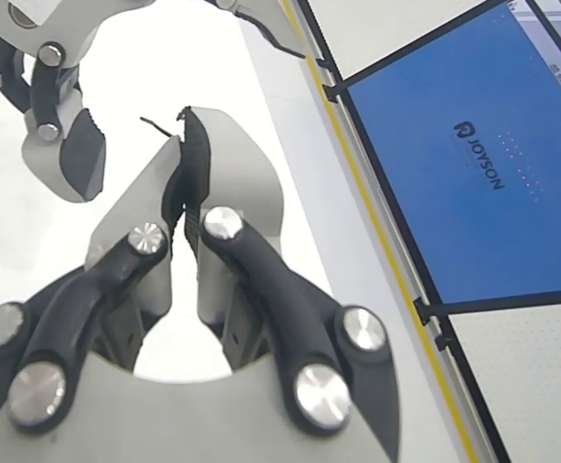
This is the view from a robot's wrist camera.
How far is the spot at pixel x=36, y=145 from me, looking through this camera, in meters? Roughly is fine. approximately 0.14 m
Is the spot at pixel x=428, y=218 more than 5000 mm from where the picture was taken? no
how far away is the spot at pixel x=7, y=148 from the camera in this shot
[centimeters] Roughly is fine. approximately 25 cm
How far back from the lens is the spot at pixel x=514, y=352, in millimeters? approximately 2127 mm
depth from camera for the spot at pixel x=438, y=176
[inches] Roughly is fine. approximately 86 in
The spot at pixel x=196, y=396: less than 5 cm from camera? no
